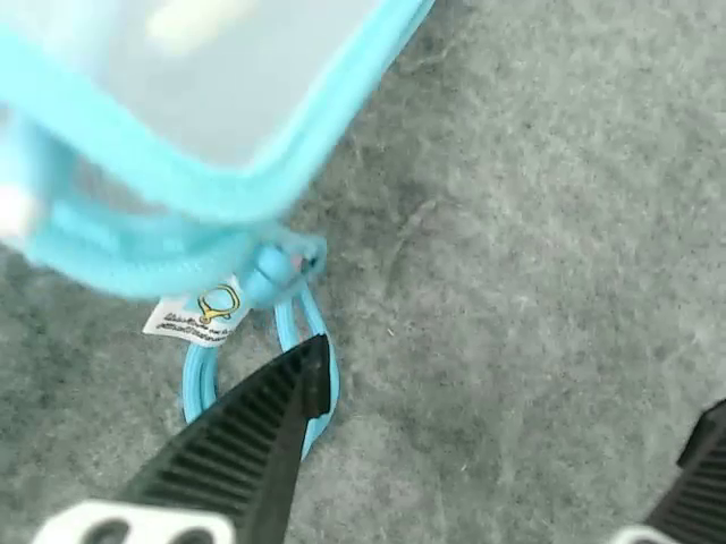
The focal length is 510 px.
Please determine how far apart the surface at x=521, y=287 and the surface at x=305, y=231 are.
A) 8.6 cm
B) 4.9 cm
A
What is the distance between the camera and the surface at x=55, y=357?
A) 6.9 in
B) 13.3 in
A
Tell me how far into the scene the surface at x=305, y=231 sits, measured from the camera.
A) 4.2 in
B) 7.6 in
B
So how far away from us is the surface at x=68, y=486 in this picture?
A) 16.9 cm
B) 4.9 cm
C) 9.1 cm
A
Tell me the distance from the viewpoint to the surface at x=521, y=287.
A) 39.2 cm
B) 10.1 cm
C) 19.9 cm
C
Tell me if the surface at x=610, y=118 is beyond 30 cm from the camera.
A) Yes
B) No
B
